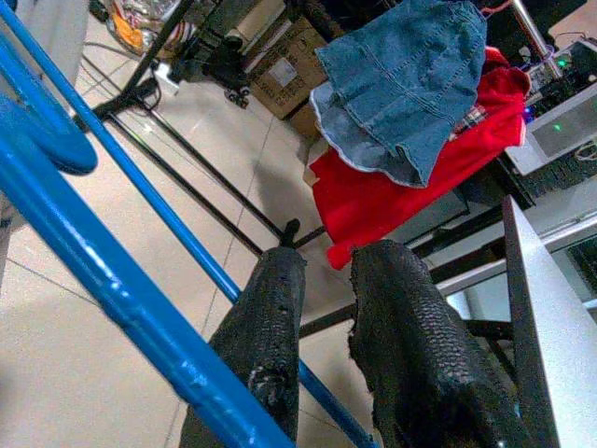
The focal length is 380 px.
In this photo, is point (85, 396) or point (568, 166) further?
point (568, 166)

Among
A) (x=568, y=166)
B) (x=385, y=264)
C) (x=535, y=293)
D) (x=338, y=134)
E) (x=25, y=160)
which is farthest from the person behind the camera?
(x=568, y=166)

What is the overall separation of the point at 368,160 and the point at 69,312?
677 millimetres

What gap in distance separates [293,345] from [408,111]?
80.3cm

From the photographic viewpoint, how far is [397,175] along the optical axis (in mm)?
822

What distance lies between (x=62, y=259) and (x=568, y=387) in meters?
0.328

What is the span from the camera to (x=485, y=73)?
0.818m

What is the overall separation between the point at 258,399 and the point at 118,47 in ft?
4.289

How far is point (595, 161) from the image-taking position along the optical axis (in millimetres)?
1369

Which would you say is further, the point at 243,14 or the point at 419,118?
the point at 243,14

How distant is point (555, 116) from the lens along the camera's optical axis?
1.283 meters

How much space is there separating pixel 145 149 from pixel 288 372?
1042 millimetres

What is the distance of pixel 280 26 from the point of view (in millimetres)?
1358

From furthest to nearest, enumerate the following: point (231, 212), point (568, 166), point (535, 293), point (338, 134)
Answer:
1. point (568, 166)
2. point (231, 212)
3. point (338, 134)
4. point (535, 293)

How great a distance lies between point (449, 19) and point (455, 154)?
28.2 cm

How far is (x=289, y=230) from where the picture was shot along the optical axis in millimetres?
1247

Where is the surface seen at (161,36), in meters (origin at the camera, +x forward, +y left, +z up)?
(0.882, 0.321, 0.433)

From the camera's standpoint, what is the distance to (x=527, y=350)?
0.274 meters

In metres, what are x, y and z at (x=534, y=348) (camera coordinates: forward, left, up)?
(0.270, -0.170, -0.092)

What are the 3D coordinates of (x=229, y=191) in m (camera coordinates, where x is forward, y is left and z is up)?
(1.163, 0.212, 0.090)

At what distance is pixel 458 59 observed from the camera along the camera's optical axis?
0.767 meters

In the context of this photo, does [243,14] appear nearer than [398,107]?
No

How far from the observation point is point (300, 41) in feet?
4.632
